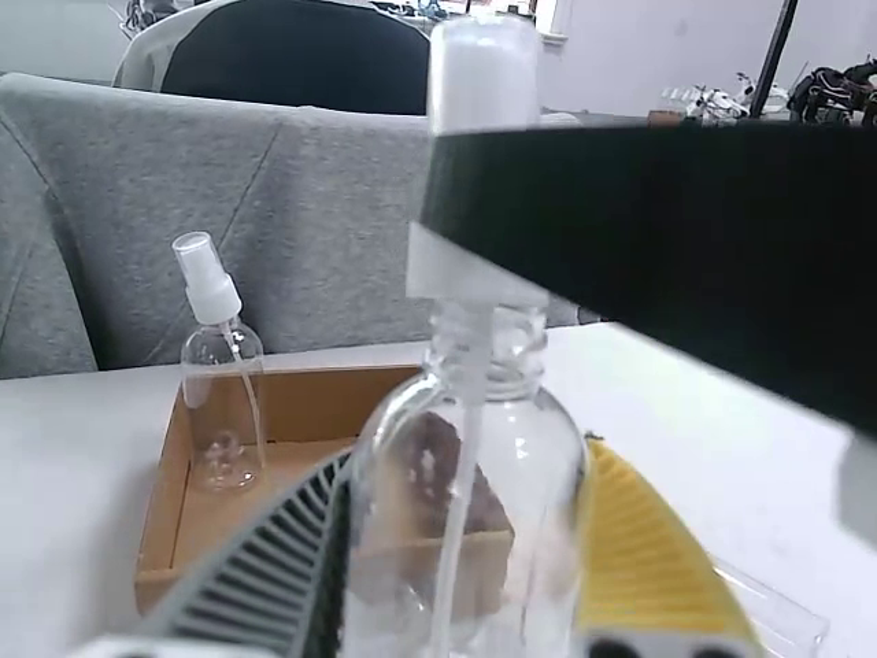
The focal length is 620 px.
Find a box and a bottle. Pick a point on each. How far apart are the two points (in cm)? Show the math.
Box: pixel (315, 410), depth ≈ 38.5 cm
Bottle: pixel (221, 357), depth ≈ 31.5 cm
Gap in the image plane ≈ 5.0 cm
Depth gap = 38.5 - 31.5 = 7.0 cm
Distance = √(gap in the image plane² + depth gap²) = √(5.0² + 7.0²) = 8.6 cm
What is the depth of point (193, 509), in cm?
33.4
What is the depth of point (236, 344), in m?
0.316
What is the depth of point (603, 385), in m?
0.493
